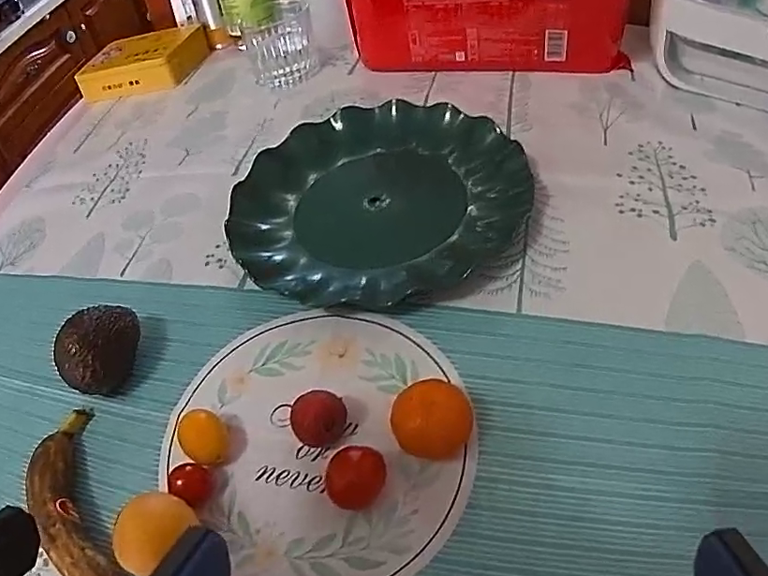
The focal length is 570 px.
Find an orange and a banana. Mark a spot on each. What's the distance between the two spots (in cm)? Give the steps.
Orange: at (431, 418), depth ≈ 30.7 cm
Banana: at (93, 574), depth ≈ 26.8 cm
Gap across the image ≈ 22.0 cm
Depth gap = 30.7 - 26.8 = 3.9 cm
Distance = sqrt(gap across the image^2 + depth gap^2) = sqrt(22.0^2 + 3.9^2) = 22.3 cm
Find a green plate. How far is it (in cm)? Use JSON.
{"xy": [374, 206], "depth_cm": 43.9}
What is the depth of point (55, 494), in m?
0.294
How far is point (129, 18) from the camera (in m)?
1.444
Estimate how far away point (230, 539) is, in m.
0.307
